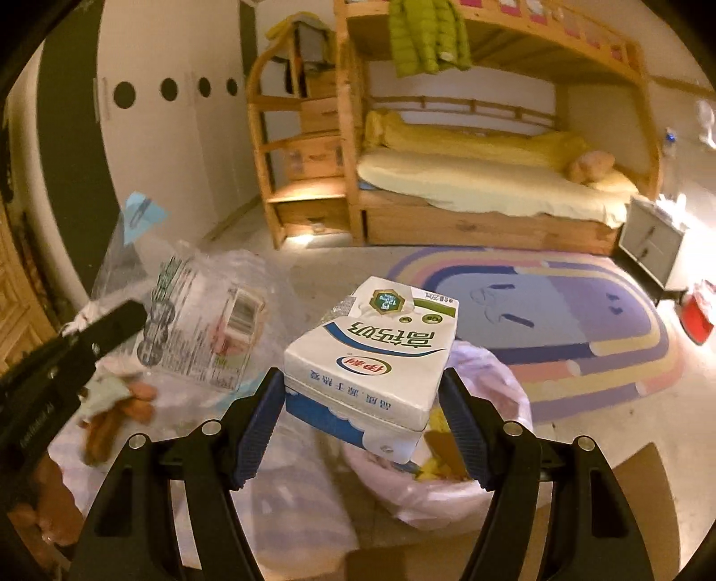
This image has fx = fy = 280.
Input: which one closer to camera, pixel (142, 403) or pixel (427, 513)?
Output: pixel (142, 403)
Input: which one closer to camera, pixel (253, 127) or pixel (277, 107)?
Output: pixel (253, 127)
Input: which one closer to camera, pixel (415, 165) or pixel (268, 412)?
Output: pixel (268, 412)
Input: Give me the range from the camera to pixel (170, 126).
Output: 106 cm
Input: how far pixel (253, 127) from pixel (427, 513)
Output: 145 cm
